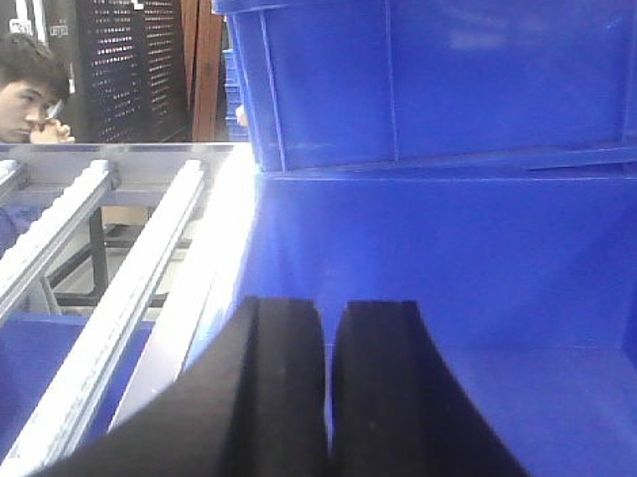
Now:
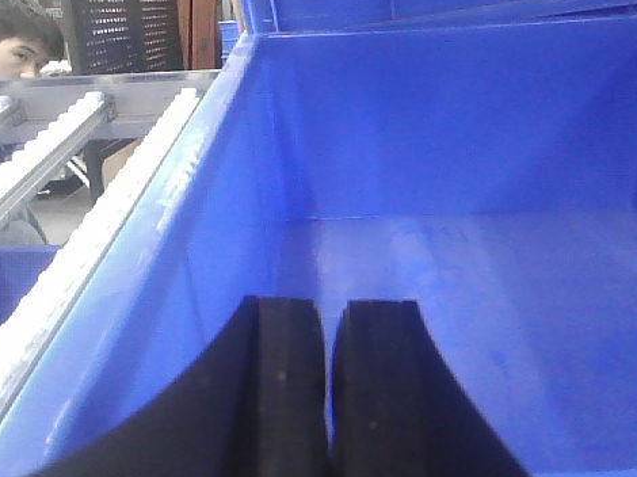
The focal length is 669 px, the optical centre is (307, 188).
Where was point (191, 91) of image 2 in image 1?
[196, 163]
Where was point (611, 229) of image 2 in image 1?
[598, 376]
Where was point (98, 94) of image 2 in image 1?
[104, 162]
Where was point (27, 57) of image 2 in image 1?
[33, 99]
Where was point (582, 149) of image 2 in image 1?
[573, 294]
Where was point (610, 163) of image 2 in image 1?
[600, 308]
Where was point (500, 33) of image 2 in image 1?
[499, 184]
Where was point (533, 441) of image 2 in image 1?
out of view
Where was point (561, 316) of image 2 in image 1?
out of view
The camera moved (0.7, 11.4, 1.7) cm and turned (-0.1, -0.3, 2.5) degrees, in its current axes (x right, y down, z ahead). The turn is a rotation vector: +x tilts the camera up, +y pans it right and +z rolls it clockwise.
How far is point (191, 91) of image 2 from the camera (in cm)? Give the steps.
Match in image 1: (196, 163)
Lens distortion: small
With the camera's turn undone = (196, 163) rotated by (0.1, 0.3, -2.5) degrees = (199, 167)
Shift in y = 167 - 91 = 76 px
Pixels from centre = 167 - 188 = -21 px
Depth = (focal length * move down - pixels from centre * move ahead) / shift = (669 * 11.4 - (-21) * 1.7) / 76 = (7626.6 - (-35.7)) / 76 = 7662.3 / 76 = 100.8 cm
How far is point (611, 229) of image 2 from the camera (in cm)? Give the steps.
Match in image 1: (598, 376)
Lens distortion: small
With the camera's turn undone = (598, 376) rotated by (0.1, 0.3, -2.5) degrees = (610, 362)
Shift in y = 362 - 229 = 133 px
Pixels from centre = 362 - 188 = 174 px
Depth = (focal length * move down - pixels from centre * move ahead) / shift = (669 * 11.4 - 174 * 1.7) / 133 = (7626.6 - 295.8) / 133 = 7330.8 / 133 = 55.1 cm
